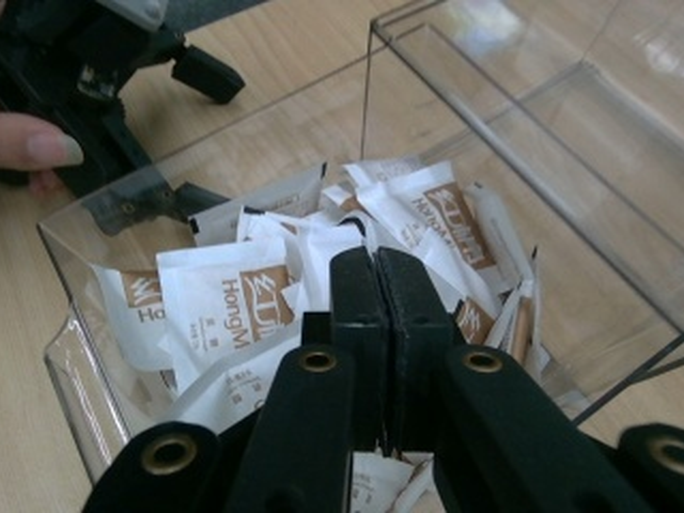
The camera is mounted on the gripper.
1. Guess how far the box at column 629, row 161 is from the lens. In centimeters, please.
28.8 cm
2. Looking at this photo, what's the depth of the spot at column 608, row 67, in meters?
0.312 m
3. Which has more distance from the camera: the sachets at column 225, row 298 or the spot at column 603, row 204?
The sachets at column 225, row 298
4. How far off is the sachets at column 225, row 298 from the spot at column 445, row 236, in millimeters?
94 mm
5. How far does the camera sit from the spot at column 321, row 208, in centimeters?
22.4 cm
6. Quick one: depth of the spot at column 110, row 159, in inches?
8.1 in
